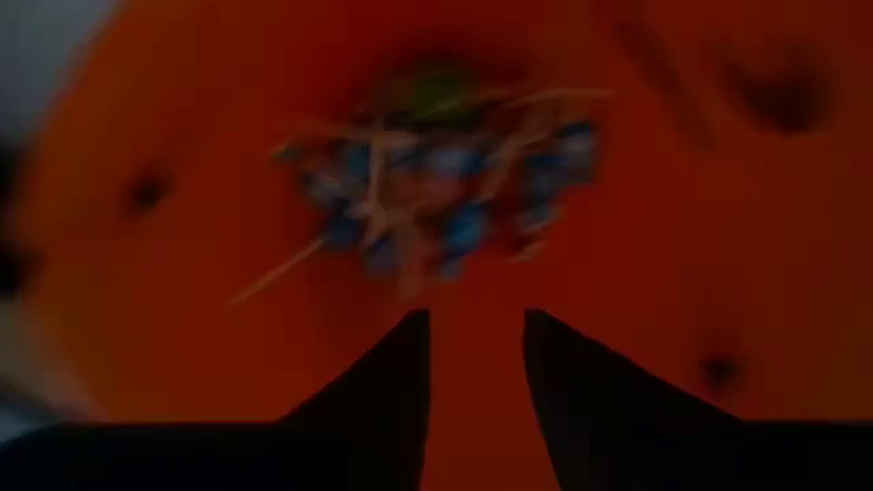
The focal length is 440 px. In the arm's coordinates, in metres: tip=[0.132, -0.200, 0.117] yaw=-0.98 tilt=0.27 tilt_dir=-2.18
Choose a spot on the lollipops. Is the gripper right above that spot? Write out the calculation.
Lollipops: pixel (437, 177)
Where the gripper would land: (442, 171)
Error right in the picture ≈ -0.003 m
Error up in the picture ≈ -0.004 m
Picture right, in the arm's axes = (cos(yaw), sin(yaw)) = (cos(-0.98), sin(-0.98)) = (0.557, -0.830)
Picture up, in the arm's axes = (-sin(yaw), cos(yaw)) = (0.830, 0.557)
Move = error right × picture right + error up × picture up = -0.003 × (0.557, -0.830) + (-0.004) × (0.830, 0.557) = (-0.005, 0.000) m
New position = tip + move = (0.132, -0.200) + (-0.005, 0.000) = (0.127, -0.200) m
Length of the move = √((-0.005)² + 0.000²) = 0.005 m
Lined up (within 0.02 m)? 0.005 < 0.02, so yes
